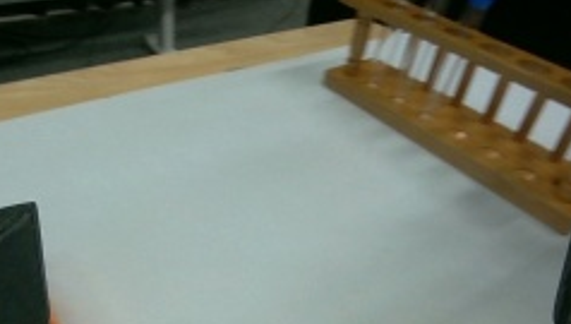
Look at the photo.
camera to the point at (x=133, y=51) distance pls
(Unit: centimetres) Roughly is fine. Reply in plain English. The distance between the lens and the point at (x=133, y=51) is 193 centimetres.
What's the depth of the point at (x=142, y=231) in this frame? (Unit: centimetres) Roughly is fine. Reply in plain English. Seen from the camera, the point at (x=142, y=231) lies at a depth of 30 centimetres.
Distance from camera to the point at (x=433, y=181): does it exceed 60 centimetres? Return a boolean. False
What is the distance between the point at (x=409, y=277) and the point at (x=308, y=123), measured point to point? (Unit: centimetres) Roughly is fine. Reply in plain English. Measured point to point, the point at (x=409, y=277) and the point at (x=308, y=123) are 17 centimetres apart.
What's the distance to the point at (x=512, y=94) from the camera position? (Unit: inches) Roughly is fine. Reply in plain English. The estimated depth of the point at (x=512, y=94) from the camera is 20 inches.
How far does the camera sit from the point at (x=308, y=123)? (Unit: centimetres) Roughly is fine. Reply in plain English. The point at (x=308, y=123) is at a depth of 43 centimetres.
